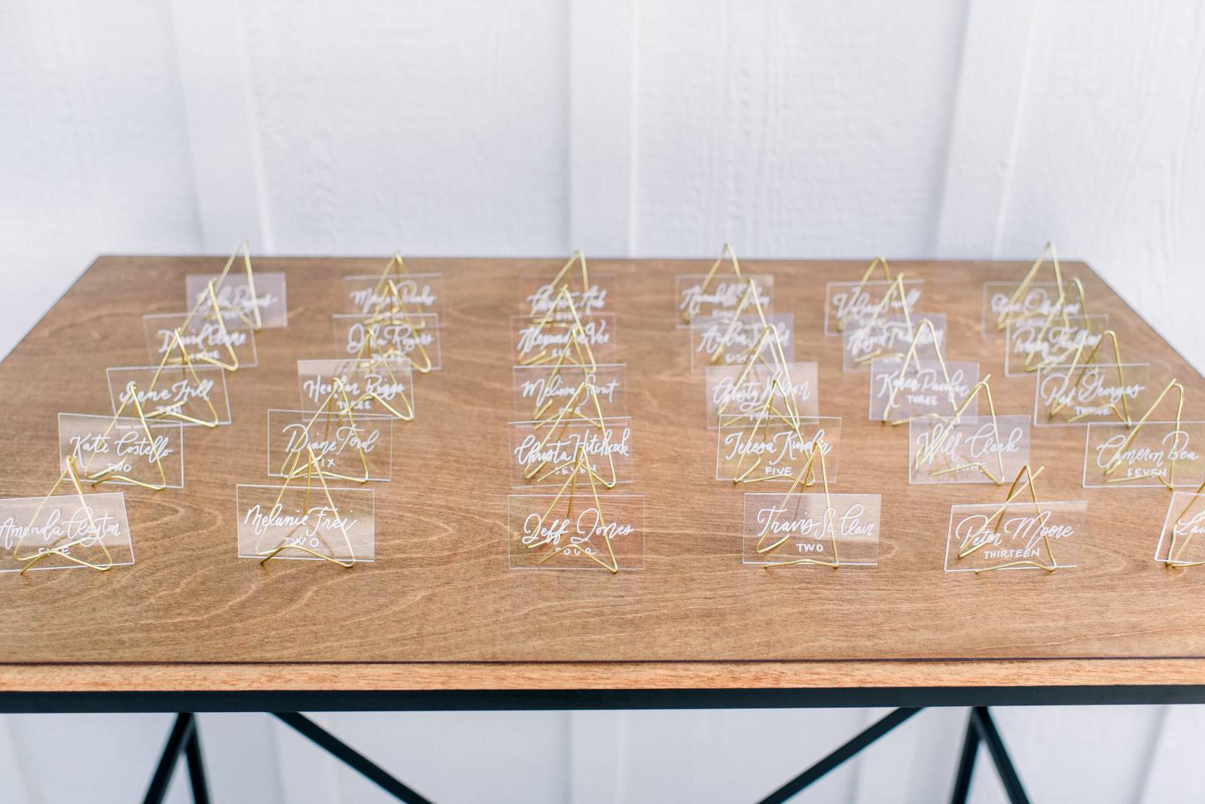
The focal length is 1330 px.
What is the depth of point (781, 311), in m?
1.102
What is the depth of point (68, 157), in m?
1.186
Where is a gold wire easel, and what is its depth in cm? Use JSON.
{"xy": [72, 543], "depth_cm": 86.6}
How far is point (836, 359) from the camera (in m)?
1.063
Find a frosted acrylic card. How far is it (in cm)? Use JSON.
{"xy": [811, 530], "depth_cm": 88.3}
